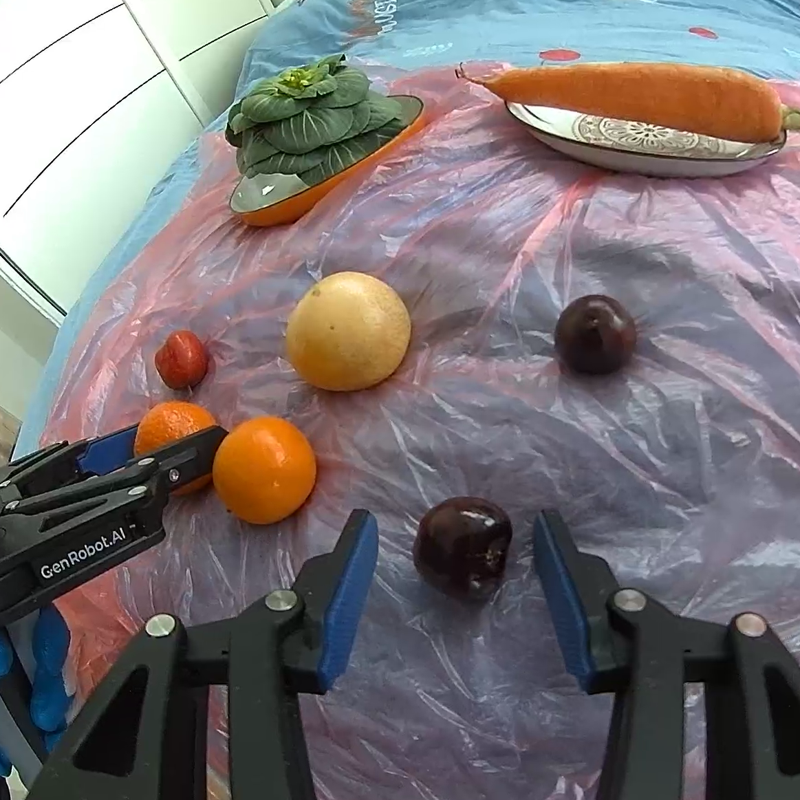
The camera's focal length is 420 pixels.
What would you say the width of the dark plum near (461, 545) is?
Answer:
2.6 cm
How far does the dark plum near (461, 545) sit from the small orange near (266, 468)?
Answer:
7.5 cm
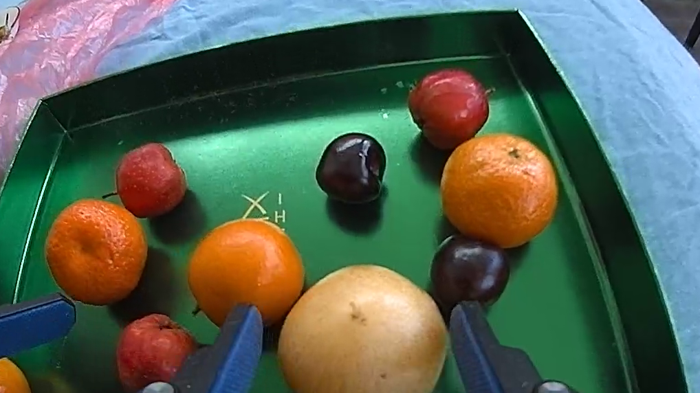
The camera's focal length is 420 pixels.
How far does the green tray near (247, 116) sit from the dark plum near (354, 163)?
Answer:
8.3 cm
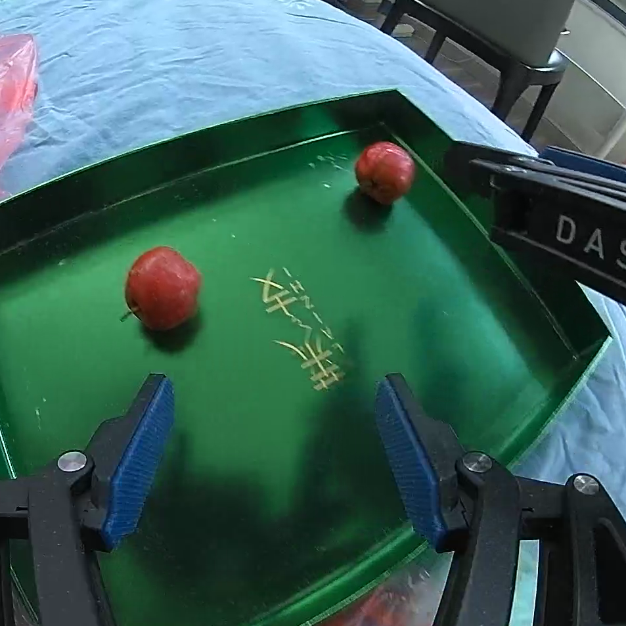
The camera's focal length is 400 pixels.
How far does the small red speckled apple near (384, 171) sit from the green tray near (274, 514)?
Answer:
17.8 cm
